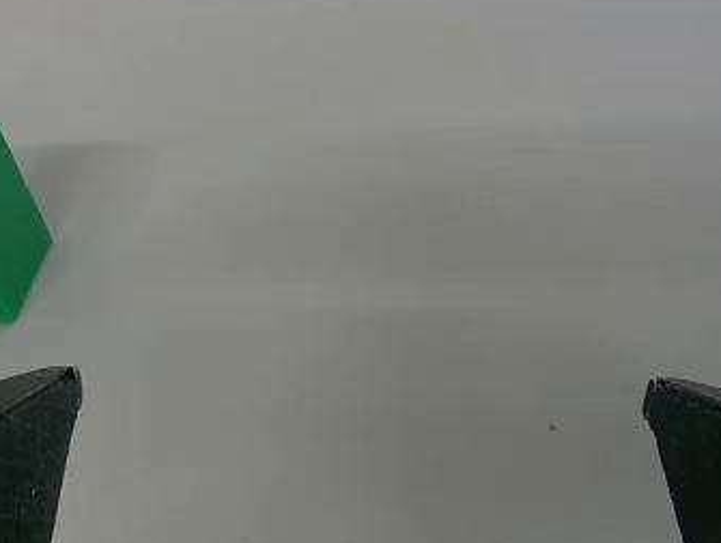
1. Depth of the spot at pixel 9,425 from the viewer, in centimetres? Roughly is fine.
It's roughly 8 cm from the lens.
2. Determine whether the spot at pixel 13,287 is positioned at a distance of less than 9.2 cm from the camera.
Nope.
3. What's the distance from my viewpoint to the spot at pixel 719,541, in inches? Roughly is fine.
That's 3 in.
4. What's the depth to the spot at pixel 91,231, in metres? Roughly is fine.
The spot at pixel 91,231 sits about 0.23 m away.
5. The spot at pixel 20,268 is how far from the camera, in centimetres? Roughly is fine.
Looks like 21 cm.
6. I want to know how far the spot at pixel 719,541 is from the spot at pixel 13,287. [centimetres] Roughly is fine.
Close to 17 cm.
